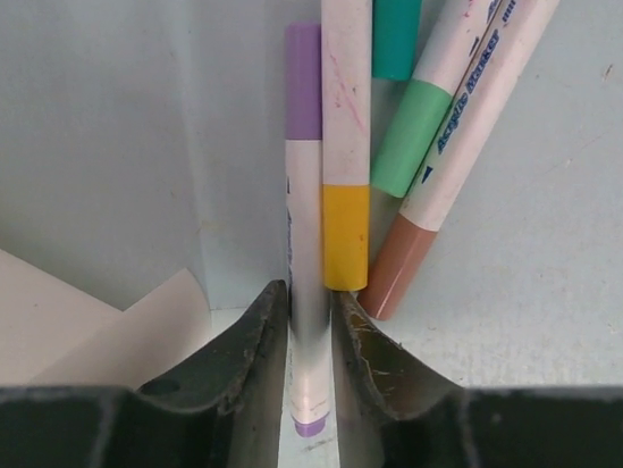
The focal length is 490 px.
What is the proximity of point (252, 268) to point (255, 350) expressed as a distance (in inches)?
2.45

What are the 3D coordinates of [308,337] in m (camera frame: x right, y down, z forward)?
(-0.001, 0.031, 0.146)

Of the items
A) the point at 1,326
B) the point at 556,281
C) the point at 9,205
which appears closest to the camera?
the point at 1,326

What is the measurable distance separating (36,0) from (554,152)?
157mm

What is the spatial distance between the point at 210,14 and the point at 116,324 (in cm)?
8.9

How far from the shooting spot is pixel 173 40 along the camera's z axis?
0.467 feet

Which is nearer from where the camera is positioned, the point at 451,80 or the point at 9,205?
the point at 451,80

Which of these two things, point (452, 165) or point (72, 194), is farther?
point (72, 194)

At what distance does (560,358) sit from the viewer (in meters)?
0.15

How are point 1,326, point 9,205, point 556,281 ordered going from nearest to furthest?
point 1,326 → point 556,281 → point 9,205

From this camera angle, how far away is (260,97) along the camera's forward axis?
142 mm

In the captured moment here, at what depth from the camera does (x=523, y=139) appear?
134mm

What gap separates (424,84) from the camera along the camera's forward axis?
0.414 ft

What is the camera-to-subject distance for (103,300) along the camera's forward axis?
0.17 metres

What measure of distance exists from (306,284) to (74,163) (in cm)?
8.4

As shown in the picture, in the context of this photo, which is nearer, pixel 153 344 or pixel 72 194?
pixel 153 344

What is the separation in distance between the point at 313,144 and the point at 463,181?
0.139ft

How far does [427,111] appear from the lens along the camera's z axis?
0.13m

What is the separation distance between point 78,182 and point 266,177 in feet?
0.20

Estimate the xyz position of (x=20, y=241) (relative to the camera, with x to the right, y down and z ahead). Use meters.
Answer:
(-0.099, 0.003, 0.164)

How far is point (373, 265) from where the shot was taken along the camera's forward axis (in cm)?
14.2

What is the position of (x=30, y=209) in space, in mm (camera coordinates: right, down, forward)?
(-93, -8, 161)

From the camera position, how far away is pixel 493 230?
14.1cm
